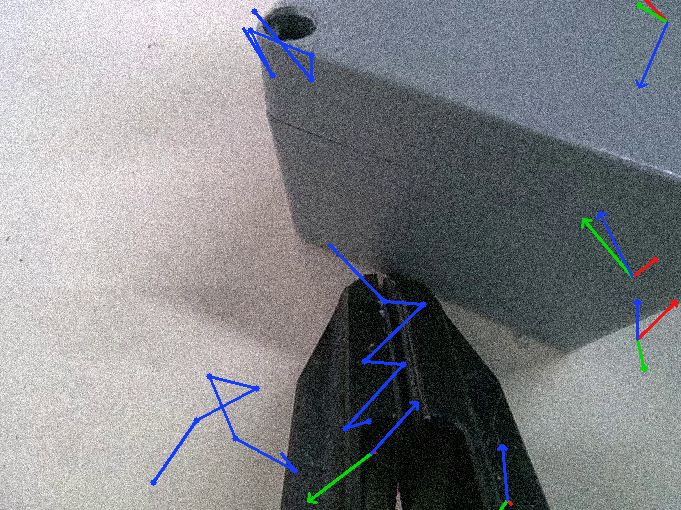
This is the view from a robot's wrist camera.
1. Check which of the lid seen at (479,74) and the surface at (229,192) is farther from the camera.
That's the surface at (229,192).
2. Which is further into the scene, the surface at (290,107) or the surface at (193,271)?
The more distant is the surface at (193,271).
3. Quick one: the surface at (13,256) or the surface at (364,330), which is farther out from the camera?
The surface at (13,256) is further away.
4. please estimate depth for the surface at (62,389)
About 3.4 in from the camera.
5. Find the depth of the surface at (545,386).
Roughly 3.5 in.
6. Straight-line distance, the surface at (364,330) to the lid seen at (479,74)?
The distance is about 1.7 in.
